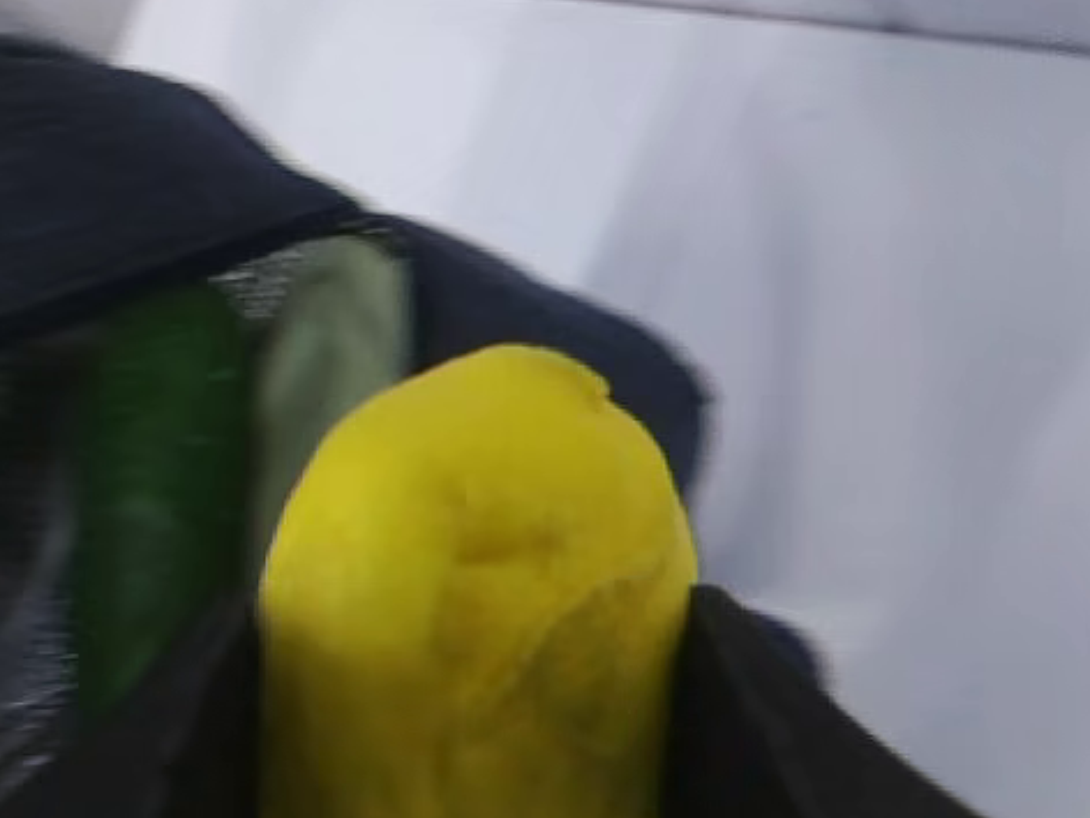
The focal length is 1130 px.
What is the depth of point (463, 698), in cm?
10.4
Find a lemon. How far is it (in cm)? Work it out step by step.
Pixel: (472, 655)
Opposite edges: (261, 637), (667, 701)
Apparent size = sqrt((667 - 261)**2 + (701 - 637)**2) = 411 px
Real size ~ 4.1 cm
Depth = focal length * real size / apparent size = 1130 * 4.1 / 411 = 11.3 cm
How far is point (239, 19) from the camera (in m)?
0.581
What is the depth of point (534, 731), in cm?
10.7
